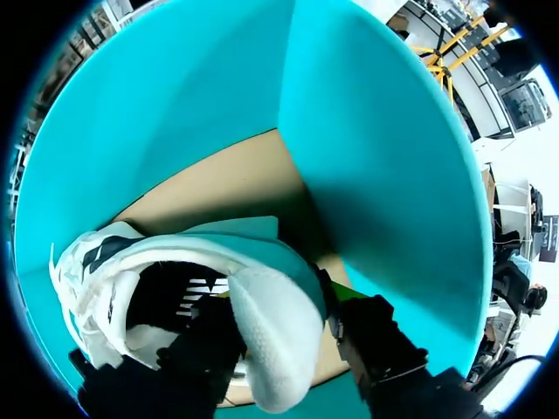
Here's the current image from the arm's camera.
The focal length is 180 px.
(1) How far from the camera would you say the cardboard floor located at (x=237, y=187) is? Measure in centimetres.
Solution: About 14.9 cm.
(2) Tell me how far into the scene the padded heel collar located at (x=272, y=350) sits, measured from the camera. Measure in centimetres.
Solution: About 5.1 cm.
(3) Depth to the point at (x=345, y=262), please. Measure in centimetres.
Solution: About 15.3 cm.
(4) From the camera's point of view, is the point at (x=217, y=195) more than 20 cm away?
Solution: No.
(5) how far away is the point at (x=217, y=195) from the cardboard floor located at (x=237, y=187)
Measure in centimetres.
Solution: About 1.9 cm.
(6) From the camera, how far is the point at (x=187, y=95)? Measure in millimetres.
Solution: About 68 mm.
